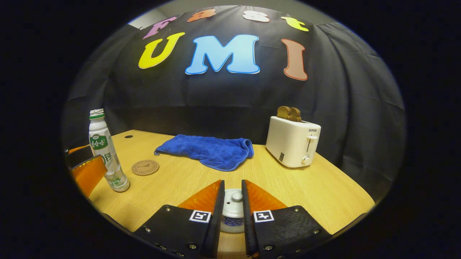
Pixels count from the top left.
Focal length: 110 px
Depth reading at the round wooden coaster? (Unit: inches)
9.7

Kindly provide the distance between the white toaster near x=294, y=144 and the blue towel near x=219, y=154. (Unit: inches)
9.1

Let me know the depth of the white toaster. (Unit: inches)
11.5

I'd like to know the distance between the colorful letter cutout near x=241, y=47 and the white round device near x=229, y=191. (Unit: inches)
25.1

